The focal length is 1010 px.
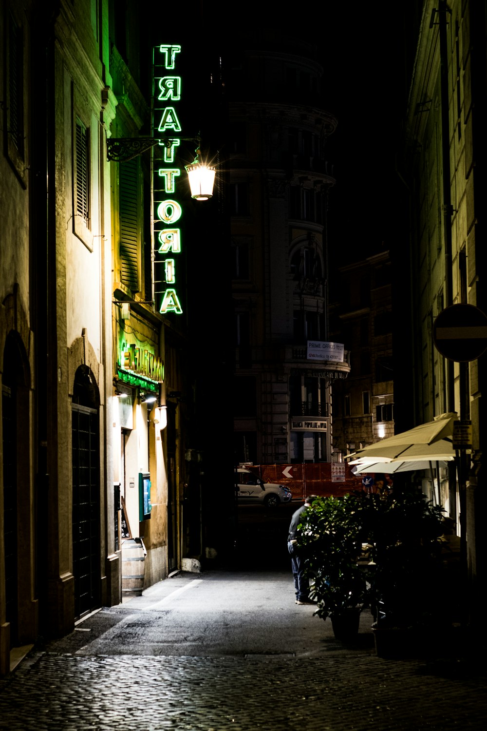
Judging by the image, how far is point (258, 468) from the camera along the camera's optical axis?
179ft

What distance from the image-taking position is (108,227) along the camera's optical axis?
55.1 ft

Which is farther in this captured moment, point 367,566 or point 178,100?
point 178,100

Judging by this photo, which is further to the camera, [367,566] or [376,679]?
[367,566]

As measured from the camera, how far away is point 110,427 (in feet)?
54.2

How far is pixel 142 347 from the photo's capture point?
19797 mm

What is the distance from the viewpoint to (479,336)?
1111 centimetres

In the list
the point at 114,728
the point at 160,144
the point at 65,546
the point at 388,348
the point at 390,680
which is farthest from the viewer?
the point at 388,348

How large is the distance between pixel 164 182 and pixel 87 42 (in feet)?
12.2

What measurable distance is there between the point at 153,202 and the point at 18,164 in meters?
6.86

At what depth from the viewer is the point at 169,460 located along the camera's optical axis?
924 inches

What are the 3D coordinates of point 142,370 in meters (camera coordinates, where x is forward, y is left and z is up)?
(19.20, 1.92, -0.09)

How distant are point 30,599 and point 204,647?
2.26 m

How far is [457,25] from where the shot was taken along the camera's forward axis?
15836mm

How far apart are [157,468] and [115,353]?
491 cm

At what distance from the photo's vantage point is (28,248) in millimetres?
12398

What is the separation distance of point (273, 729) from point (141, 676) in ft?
9.11

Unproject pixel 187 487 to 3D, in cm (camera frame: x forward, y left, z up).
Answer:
(2545, 142, -307)

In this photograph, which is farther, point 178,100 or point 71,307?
point 178,100

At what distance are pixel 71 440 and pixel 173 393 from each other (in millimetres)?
8958

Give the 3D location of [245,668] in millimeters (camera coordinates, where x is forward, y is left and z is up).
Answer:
(10938, -24, -3286)

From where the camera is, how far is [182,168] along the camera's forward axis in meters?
24.2

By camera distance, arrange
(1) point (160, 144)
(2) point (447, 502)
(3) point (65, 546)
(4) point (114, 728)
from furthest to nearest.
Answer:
(2) point (447, 502), (1) point (160, 144), (3) point (65, 546), (4) point (114, 728)
